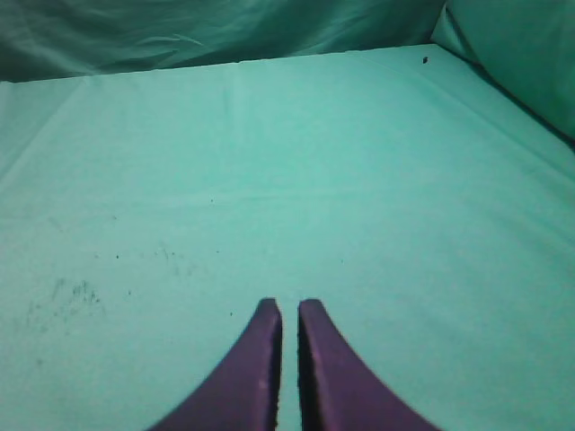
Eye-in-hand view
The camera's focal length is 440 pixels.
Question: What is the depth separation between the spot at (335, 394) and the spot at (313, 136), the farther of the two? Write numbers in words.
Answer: sixteen inches

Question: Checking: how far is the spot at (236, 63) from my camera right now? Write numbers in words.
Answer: twenty-seven inches

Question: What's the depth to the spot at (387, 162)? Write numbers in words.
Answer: seventeen inches

